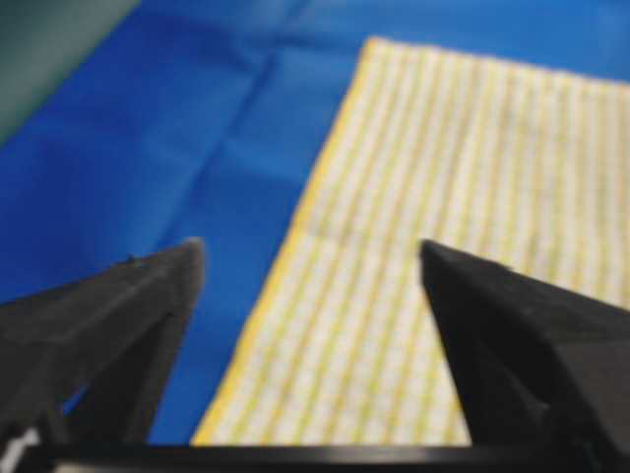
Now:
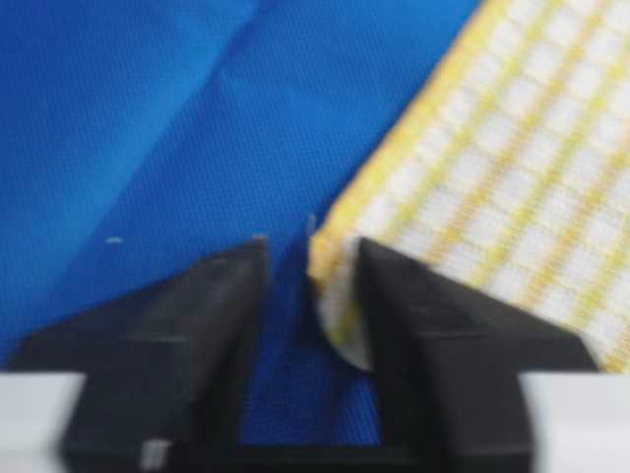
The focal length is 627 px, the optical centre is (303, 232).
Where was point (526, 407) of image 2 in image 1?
on the gripper
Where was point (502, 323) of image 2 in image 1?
on the gripper
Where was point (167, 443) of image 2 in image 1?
on the gripper
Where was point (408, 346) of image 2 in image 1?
on the gripper
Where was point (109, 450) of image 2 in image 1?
on the gripper
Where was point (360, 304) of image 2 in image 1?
on the gripper
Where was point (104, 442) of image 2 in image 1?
on the gripper
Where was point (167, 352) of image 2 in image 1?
on the gripper
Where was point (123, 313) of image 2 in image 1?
on the gripper
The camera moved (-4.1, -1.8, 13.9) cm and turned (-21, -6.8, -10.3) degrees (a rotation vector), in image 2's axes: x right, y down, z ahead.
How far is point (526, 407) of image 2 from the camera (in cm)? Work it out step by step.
In image 1: it moves with the camera, so can't triangulate
Estimated depth ≈ 8.8 cm
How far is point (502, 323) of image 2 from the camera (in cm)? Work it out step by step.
In image 1: it moves with the camera, so can't triangulate
Estimated depth ≈ 9.8 cm
